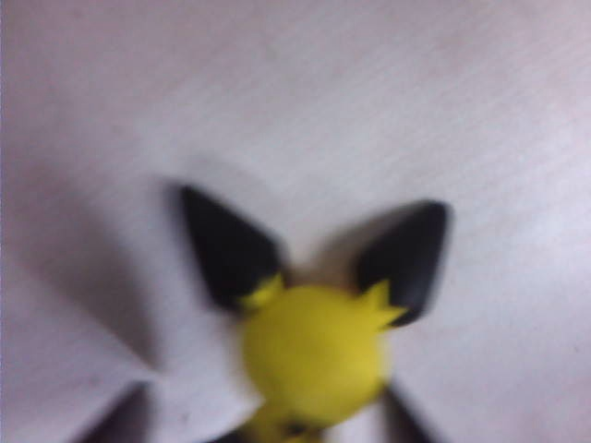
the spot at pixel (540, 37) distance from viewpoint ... 9.6 centimetres.
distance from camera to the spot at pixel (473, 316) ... 11.6 centimetres.
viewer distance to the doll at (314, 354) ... 8.2 centimetres.
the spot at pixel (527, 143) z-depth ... 10.3 centimetres.
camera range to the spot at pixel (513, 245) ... 11.1 centimetres.
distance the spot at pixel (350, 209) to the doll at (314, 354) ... 3.8 centimetres.
